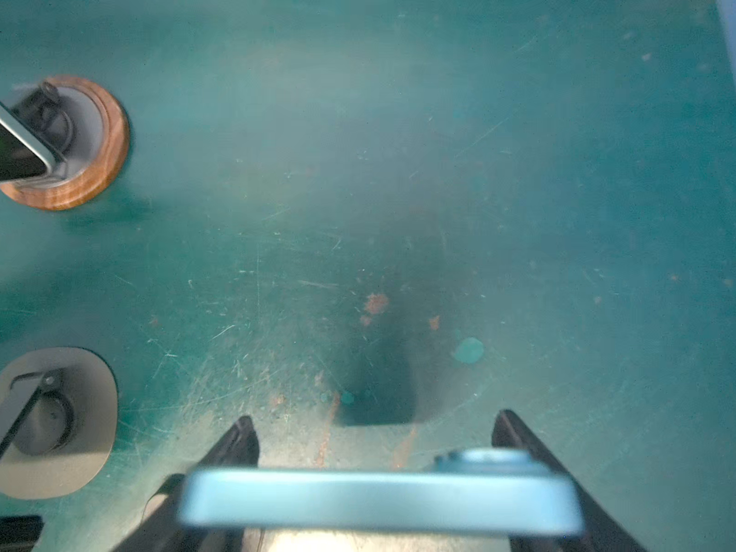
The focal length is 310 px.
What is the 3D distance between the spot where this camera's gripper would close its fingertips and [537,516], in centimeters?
5.1

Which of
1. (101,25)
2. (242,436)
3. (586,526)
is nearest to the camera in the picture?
(586,526)

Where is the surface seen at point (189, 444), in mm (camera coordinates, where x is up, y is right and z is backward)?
(-98, -111, -200)

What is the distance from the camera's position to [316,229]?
0.21 metres

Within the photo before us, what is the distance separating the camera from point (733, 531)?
205mm

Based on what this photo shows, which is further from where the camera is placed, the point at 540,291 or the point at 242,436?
the point at 540,291

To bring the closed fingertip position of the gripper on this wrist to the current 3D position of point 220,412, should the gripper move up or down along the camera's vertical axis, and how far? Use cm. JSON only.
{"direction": "down", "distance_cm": 3.7}

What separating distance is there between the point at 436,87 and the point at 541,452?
0.23m

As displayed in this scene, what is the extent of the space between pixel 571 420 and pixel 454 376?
0.08 metres

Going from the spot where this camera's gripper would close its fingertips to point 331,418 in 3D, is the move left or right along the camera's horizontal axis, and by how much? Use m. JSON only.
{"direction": "left", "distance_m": 0.022}

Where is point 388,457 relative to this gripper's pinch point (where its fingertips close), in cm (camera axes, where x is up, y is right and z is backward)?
(-6.2, 1.4, -10.4)

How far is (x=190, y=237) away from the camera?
21.2 cm

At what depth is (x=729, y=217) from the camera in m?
0.22

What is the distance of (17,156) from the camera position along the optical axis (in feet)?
0.52

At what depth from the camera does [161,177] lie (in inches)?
8.49

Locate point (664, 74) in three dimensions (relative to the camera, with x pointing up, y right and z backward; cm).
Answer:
(14.9, 23.4, -23.4)

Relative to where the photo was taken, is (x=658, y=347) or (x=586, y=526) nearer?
(x=586, y=526)

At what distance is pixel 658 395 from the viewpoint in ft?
0.69

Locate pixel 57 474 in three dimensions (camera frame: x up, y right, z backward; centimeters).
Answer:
(-11.2, -18.8, -19.6)

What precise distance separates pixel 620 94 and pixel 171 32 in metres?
0.35

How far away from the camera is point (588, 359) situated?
0.695 feet

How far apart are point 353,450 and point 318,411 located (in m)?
0.03

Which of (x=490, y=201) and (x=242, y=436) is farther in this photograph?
(x=490, y=201)

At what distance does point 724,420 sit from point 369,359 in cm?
23.6

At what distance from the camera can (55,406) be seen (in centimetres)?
19.4

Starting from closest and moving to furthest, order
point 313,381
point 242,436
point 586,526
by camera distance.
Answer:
point 586,526 < point 242,436 < point 313,381

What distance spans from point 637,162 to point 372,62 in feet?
0.69
